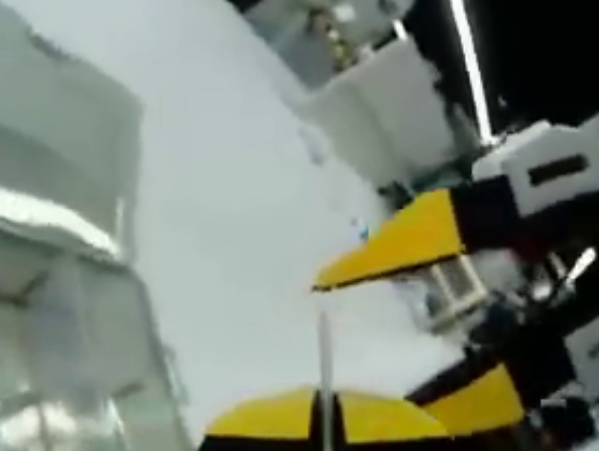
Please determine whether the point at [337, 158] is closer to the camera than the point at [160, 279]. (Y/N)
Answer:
N
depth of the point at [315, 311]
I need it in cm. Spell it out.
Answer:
Fifty-nine centimetres
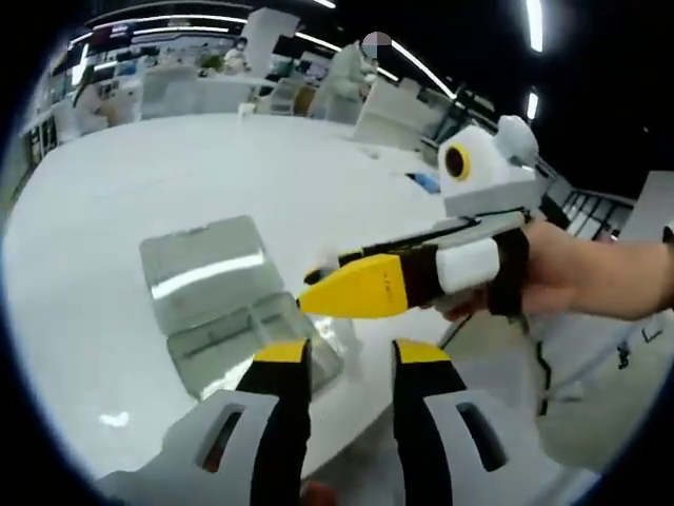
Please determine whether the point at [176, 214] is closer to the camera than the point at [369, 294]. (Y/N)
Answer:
N
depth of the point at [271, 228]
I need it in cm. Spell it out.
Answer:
Forty centimetres
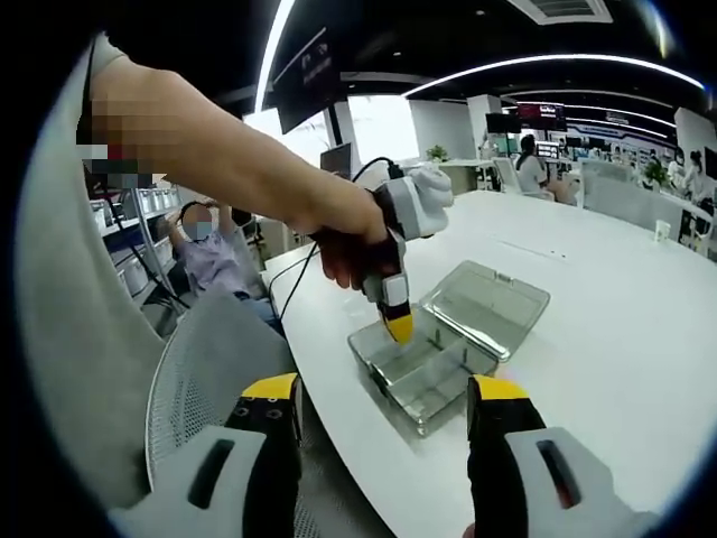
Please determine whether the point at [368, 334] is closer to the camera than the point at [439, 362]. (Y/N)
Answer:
N
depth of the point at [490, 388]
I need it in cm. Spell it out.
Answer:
Nine centimetres
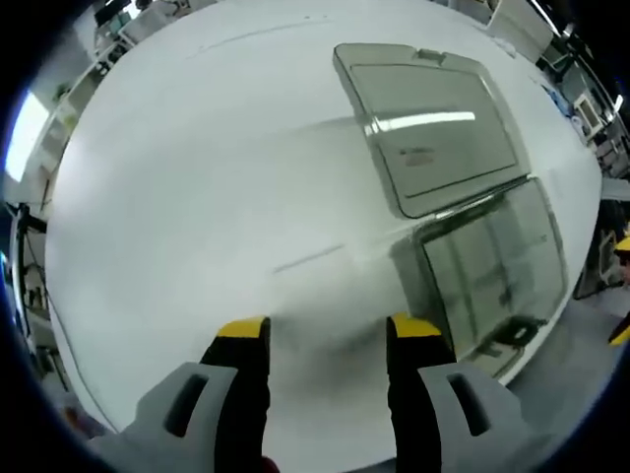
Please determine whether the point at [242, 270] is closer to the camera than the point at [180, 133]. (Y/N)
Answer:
Y
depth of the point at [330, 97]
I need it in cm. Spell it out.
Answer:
Seventeen centimetres
